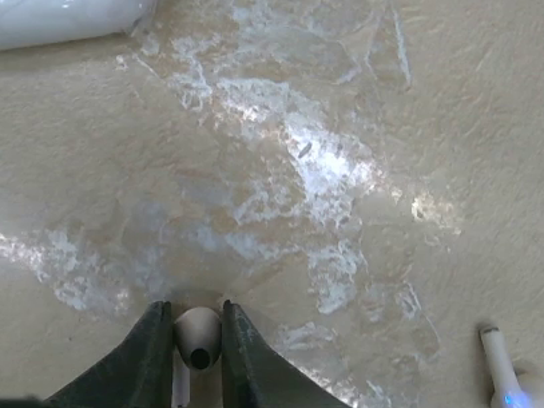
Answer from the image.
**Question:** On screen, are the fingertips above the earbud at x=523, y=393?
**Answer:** Yes.

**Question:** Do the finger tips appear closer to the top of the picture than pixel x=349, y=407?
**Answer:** Yes.

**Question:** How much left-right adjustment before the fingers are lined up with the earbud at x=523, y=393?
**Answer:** About 92 mm right, I think.

